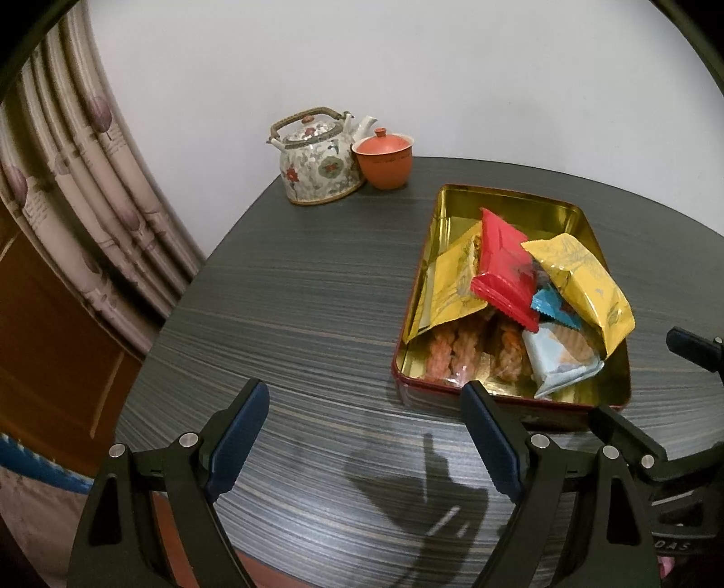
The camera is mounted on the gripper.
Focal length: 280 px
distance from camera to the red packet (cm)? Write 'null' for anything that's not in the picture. Estimated at 17.6 centimetres.
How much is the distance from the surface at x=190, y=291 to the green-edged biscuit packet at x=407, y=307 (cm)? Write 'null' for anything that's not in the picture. null
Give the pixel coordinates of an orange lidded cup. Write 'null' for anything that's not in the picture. x=385, y=158
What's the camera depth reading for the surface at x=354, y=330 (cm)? Maybe 25.1 centimetres.
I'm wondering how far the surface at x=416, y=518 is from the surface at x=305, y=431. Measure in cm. I'd say 10.8 centimetres.
